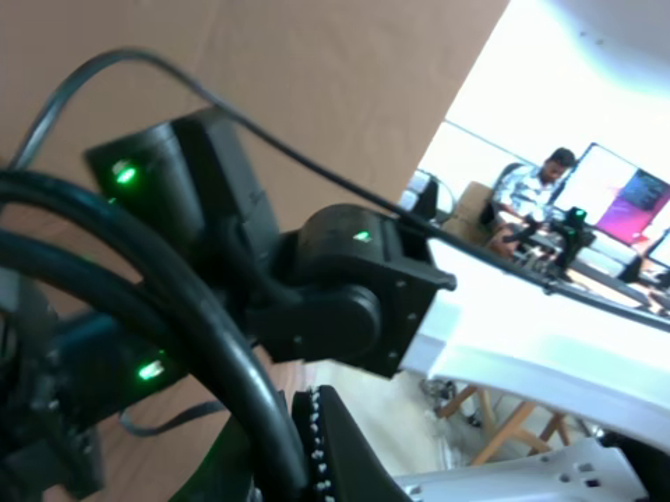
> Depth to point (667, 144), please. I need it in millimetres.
3684 mm
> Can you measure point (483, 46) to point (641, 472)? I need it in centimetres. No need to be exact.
64 cm
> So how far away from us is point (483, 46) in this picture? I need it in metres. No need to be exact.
0.73 m
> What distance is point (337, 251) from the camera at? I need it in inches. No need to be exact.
8 in
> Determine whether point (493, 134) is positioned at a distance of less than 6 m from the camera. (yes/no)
Yes
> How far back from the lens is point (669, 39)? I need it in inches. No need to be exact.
135 in
